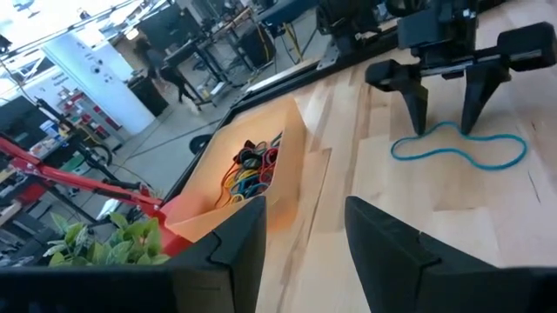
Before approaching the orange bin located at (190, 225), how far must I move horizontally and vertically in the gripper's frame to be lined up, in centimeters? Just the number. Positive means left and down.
[13.2, 15.5]
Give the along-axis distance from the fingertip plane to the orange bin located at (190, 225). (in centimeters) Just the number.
22.4
